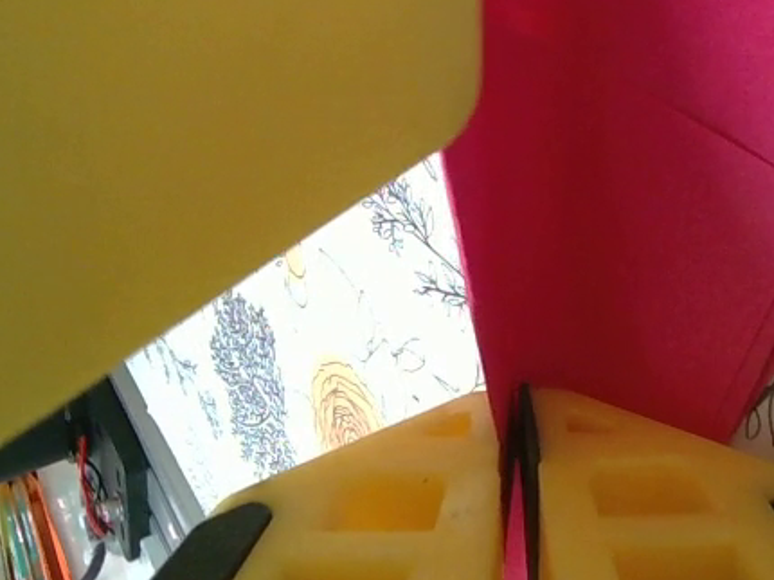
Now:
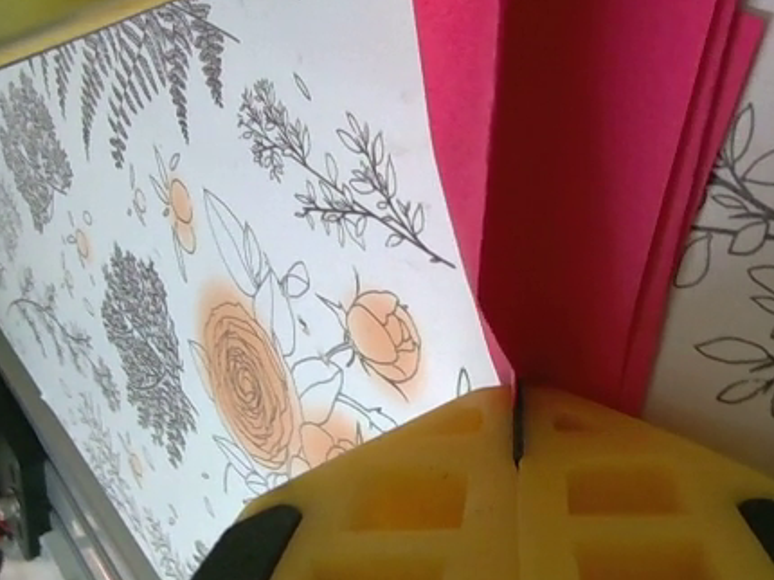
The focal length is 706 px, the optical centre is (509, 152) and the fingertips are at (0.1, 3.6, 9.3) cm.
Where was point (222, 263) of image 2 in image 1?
[334, 323]
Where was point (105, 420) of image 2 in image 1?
[207, 446]
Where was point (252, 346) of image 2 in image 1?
[361, 409]
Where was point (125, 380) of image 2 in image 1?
[229, 413]
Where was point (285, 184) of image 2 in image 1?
[404, 259]
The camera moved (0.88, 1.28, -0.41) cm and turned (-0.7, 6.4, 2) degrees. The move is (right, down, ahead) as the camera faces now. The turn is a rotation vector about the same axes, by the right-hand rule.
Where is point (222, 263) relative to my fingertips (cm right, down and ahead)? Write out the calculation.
Match in image 1: (334, 323)
Lens distortion: small
Without the rotation = (334, 323) rotated by (0.7, -6.4, -2) degrees = (254, 327)
Disparity in y = 327 - 263 = 64 px
Pixels from centre = 327 - 152 = 175 px
Depth = (focal length * move down - pixels from centre * move ahead) / disparity = (706 * 1.28 - 175 * (-0.41)) / 64 = (903.68 - (-71.75)) / 64 = 975.43 / 64 = 15.2 cm
Right of the camera = (x - centre x) * depth / focal length = (222 - 509) * 15.2 / 706 = -6.2 cm
Down from the camera = (y - centre y) * depth / focal length = (263 - 152) * 15.2 / 706 = 2.4 cm
Offset = (right, down, depth) - fingertips = (-6.2, 2.4, 15.2) - (0.1, 3.6, 9.3) = (-6.3, -1.2, 5.9) cm
Between the fingers? no
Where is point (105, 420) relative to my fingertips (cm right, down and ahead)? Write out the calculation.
Match in image 1: (207, 446)
Lens distortion: small
Without the rotation = (207, 446) rotated by (0.7, -6.4, -2) degrees = (122, 464)
Disparity in y = 464 - 420 = 44 px
Pixels from centre = 464 - 152 = 312 px
Depth = (focal length * move down - pixels from centre * move ahead) / disparity = (706 * 1.28 - 312 * (-0.41)) / 44 = (903.68 - (-127.92)) / 44 = 1031.6 / 44 = 23.4 cm
Right of the camera ~ -13.6 cm
Down from the camera ~ 9.0 cm
Offset = (right, down, depth) - fingertips = (-13.6, 9.0, 23.4) - (0.1, 3.6, 9.3) = (-13.7, 5.4, 14.1) cm
Between the fingers? no
